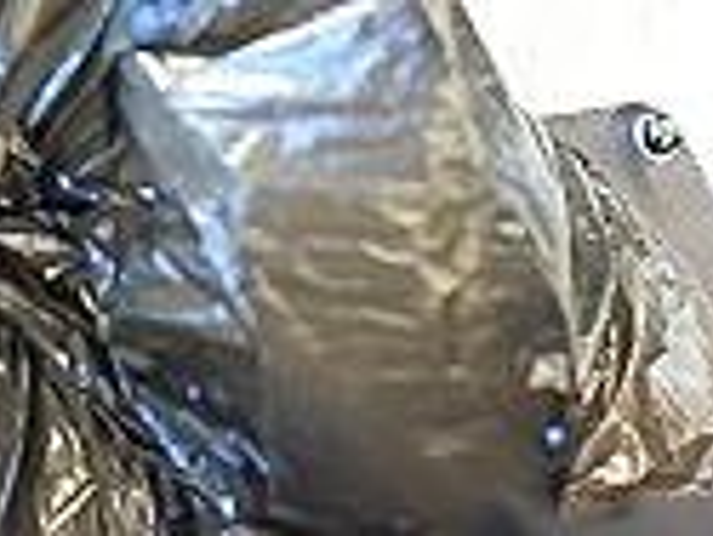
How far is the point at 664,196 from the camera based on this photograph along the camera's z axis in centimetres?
53.3

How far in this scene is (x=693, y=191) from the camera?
1.844 ft

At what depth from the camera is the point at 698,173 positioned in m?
0.579

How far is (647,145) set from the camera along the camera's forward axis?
543 mm

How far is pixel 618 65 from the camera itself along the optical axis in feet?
3.086

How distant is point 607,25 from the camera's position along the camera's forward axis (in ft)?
3.078

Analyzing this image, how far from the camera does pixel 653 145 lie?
21.48 inches

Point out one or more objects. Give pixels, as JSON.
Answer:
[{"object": "trash bag", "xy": [385, 287]}]

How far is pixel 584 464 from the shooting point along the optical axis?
0.425ft
